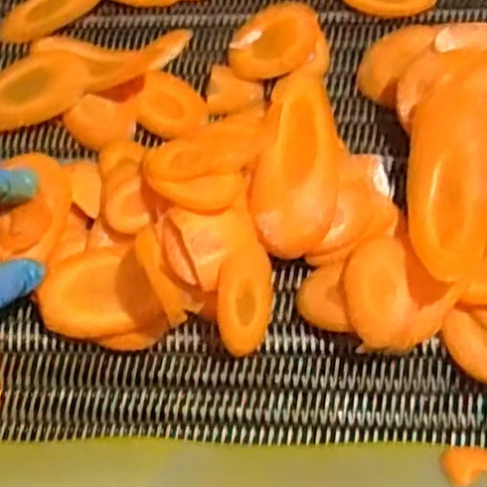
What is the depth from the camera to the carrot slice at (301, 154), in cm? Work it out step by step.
Opposite edges: (306, 73), (285, 259)
Physical size across the line of sight ≈ 11.2 cm
Apparent size = sqrt((306 - 285)^2 + (259 - 73)^2) = 187 px
Focal length ≈ 760 px
Distance from the camera = focal length * physical size / apparent size = 760 * 11.2 / 187 = 45.5 cm
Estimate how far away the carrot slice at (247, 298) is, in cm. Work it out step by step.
Opposite edges: (244, 244), (244, 356)
Physical size across the line of sight ≈ 6.2 cm
Apparent size = 356 - 244 = 112 px
Distance from the camera = focal length * physical size / apparent size = 760 * 6.2 / 112 = 42.1 cm
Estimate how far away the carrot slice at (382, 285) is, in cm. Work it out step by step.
Opposite edges: (372, 239), (389, 350)
Physical size across the line of sight ≈ 6.1 cm
Apparent size = sqrt((389 - 372)^2 + (350 - 239)^2) = 112 px
Distance from the camera = focal length * physical size / apparent size = 760 * 6.1 / 112 = 41.4 cm
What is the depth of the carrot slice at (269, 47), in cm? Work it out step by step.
Opposite edges: (230, 42), (318, 42)
Physical size across the line of sight ≈ 5.7 cm
Apparent size = 318 - 230 = 88 px
Distance from the camera = focal length * physical size / apparent size = 760 * 5.7 / 88 = 49.2 cm
